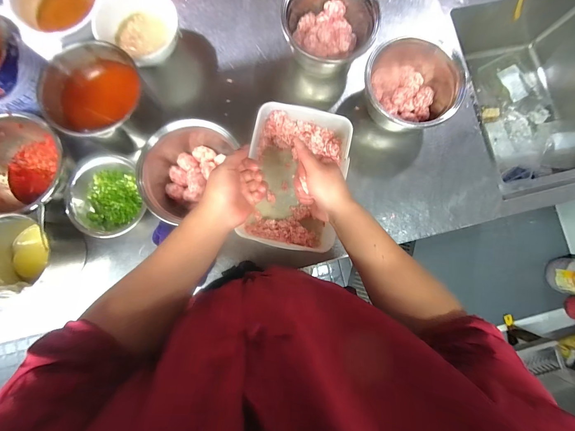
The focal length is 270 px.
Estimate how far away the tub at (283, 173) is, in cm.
59.2
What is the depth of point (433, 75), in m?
0.560
